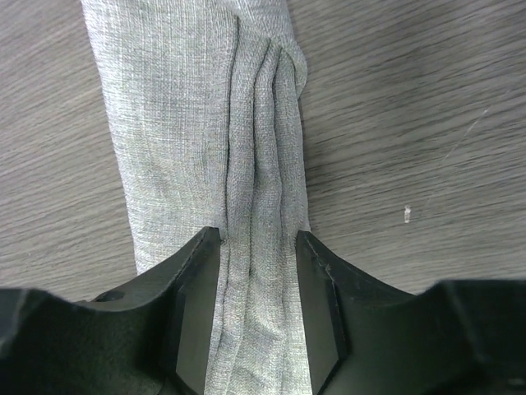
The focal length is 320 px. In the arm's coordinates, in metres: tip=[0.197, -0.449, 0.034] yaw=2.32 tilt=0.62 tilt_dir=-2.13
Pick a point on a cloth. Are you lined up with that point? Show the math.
Cloth: at (203, 77)
Where the gripper would land if lowered straight down: (257, 237)
Offset right in the picture ≈ -0.024 m
Offset up in the picture ≈ 0.071 m
Picture right, in the arm's axes = (cos(yaw), sin(yaw)) = (cos(2.32), sin(2.32)) = (-0.681, 0.732)
Picture up, in the arm's axes = (-sin(yaw), cos(yaw)) = (-0.732, -0.681)
Move = offset right · picture right + offset up · picture up = -0.024 · (-0.681, 0.732) + 0.071 · (-0.732, -0.681) = (-0.036, -0.066) m
Target = tip + move = (0.197, -0.449) + (-0.036, -0.066) = (0.161, -0.515) m
Distance to move = √((-0.036)² + (-0.066)²) = 0.075 m
Lined up (within 0.02 m)? 0.075 ≥ 0.02, so no
